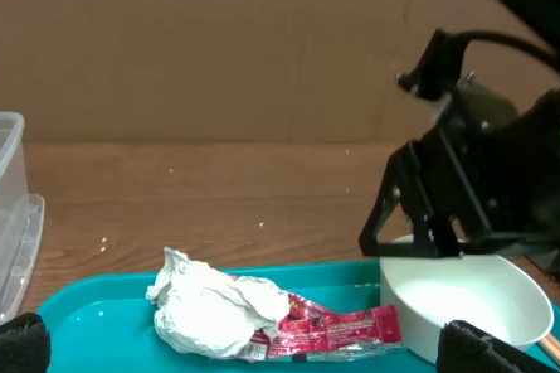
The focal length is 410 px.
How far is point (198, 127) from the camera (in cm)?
60.7
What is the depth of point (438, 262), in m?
0.33
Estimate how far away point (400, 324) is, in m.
0.29
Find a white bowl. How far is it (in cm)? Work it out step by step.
Pixel: (472, 289)
Edge pixels: (398, 310), (552, 307)
Apparent span = √((552 - 398)² + (310 - 307)²) = 154 px
Physical span ≈ 11.1 cm
Distance = focal length × physical span / apparent span = 410 × 11.1 / 154 = 29.6 cm
